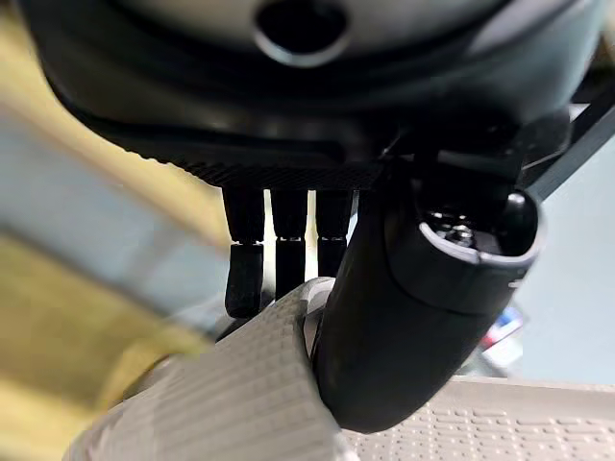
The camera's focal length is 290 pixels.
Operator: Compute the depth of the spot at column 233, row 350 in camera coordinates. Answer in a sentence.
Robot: Measured from the camera, the spot at column 233, row 350 is 9.3 centimetres away.
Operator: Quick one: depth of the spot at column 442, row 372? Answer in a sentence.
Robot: Relative to the camera, the spot at column 442, row 372 sits at a depth of 6.9 centimetres.
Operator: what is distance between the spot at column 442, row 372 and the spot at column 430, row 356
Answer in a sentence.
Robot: The actual distance between the spot at column 442, row 372 and the spot at column 430, row 356 is close to 0.8 centimetres.
